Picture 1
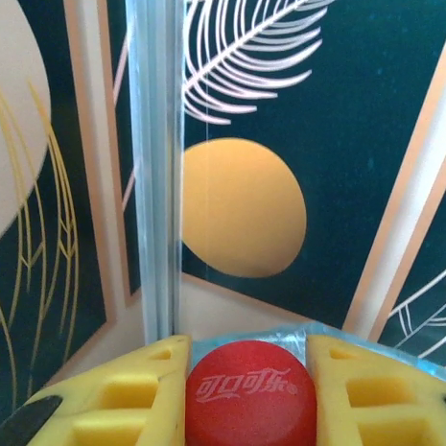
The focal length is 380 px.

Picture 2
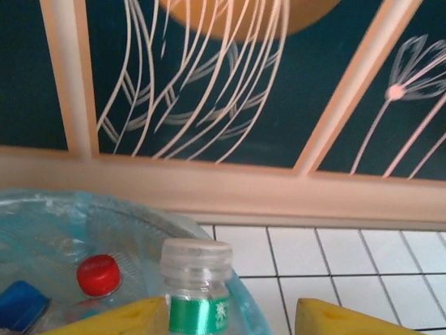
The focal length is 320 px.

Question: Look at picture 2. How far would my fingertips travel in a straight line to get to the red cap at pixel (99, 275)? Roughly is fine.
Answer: It measures 17cm.

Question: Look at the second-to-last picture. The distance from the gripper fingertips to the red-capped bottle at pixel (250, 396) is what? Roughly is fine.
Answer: It measures 3cm.

